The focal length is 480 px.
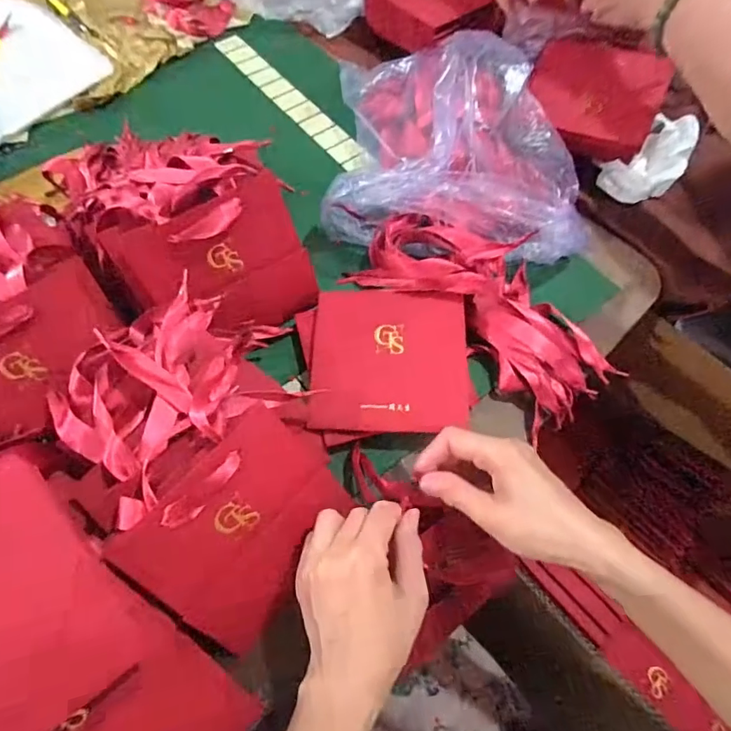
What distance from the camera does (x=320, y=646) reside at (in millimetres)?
301

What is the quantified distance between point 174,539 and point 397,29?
701 millimetres

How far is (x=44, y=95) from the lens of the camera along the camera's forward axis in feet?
1.999

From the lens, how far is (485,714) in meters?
0.446

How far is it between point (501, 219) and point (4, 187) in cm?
54.5

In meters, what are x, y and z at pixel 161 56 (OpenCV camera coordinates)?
(-0.277, -0.419, 0.656)

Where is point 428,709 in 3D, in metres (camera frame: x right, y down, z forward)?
(0.056, 0.308, 0.433)

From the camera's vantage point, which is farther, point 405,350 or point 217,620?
point 405,350

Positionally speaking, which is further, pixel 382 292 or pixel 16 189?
pixel 16 189

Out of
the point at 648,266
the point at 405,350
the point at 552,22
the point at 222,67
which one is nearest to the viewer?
the point at 405,350

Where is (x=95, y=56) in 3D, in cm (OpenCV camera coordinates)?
(-36.4, -41.7, 65.1)

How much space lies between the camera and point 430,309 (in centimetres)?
46.1

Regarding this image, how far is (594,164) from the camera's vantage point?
0.595 meters

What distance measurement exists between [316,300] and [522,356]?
0.663 feet

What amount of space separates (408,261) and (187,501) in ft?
0.978

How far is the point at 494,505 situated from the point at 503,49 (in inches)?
20.03

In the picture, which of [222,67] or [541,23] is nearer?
[541,23]

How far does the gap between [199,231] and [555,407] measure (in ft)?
1.129

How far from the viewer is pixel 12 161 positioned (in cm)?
58.0

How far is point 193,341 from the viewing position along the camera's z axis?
1.318 feet

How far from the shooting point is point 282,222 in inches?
17.54

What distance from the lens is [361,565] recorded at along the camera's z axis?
0.300m

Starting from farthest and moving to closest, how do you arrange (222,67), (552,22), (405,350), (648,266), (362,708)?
(222,67) > (552,22) > (648,266) > (405,350) > (362,708)
